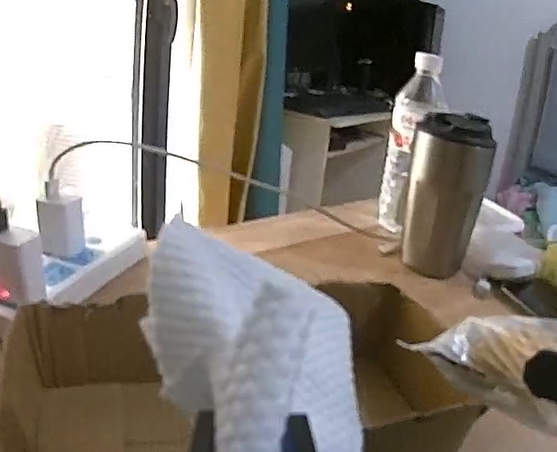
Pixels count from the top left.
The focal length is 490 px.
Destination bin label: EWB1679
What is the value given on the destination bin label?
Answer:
The destination bin label is EWB1679.
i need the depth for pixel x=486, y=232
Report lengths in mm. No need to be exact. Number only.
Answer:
543
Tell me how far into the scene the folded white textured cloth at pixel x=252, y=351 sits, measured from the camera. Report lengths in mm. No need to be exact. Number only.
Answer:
113
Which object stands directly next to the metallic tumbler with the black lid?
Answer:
A clear plastic bottle
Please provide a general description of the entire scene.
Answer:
A white textured cloth is held above an open cardboard box on a wooden table. A power strip with a plugged-in charger and cable is on the left, while a metallic tumbler, a plastic bottle and a clear-wrapped packet are on the right. A bright window, yellow and teal curtains and a desk with a dark screen are visible in the background.
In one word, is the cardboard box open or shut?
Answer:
Open
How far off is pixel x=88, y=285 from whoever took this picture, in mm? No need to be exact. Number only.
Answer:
409
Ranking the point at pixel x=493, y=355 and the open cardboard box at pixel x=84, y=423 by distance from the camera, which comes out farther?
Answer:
open cardboard box
